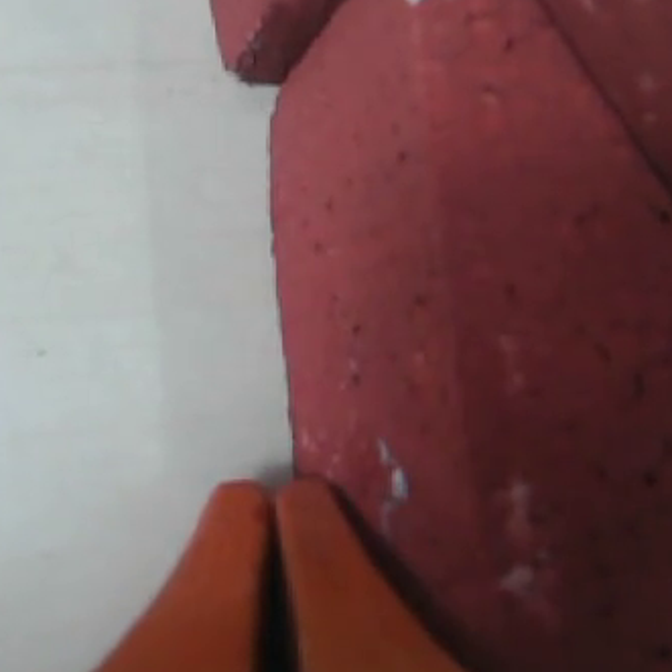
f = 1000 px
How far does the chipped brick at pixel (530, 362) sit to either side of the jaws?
Right: 0.9 in.

